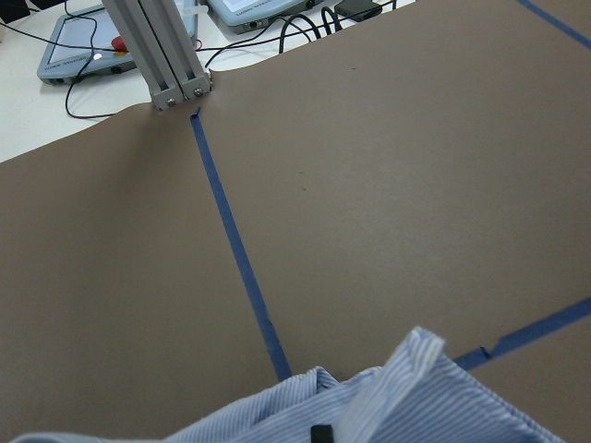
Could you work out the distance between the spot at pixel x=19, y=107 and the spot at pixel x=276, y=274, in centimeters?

68 cm

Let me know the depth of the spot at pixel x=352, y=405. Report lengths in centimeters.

19 cm

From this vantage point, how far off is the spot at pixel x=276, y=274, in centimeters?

33 cm

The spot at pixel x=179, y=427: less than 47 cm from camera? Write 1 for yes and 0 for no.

1

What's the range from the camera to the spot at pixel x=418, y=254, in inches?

13 in

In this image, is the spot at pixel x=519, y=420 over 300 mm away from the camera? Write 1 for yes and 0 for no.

0

